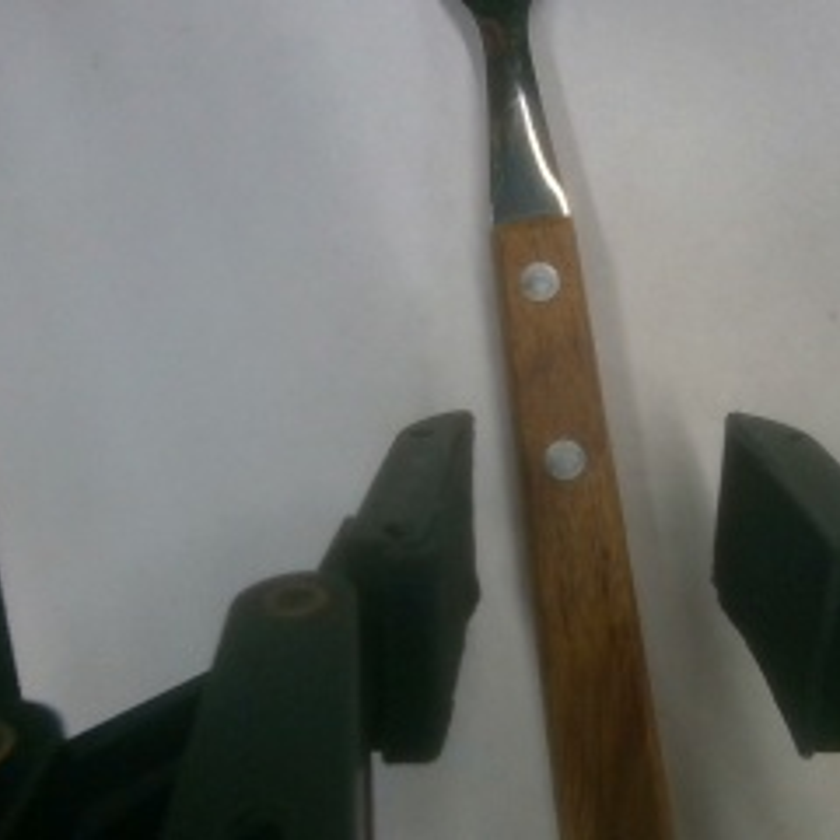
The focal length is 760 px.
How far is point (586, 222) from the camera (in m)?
0.13
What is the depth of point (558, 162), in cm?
13.0
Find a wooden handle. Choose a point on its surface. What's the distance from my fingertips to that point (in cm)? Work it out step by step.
Where the fingertips would meet: pixel (591, 464), depth ≈ 11.2 cm
Wooden handle: pixel (596, 684), depth ≈ 10.7 cm
Ahead = object depth - fingertip depth = 10.7 - 11.2 = -0.5 cm
Right of the fingertips ≈ 0.0 cm
Down from the fingertips ≈ 3.1 cm
Distance = √(ahead² + right² + down²) = √((-0.5)² + 0.0² + 3.1²) = 3.1 cm
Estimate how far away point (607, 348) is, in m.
0.12
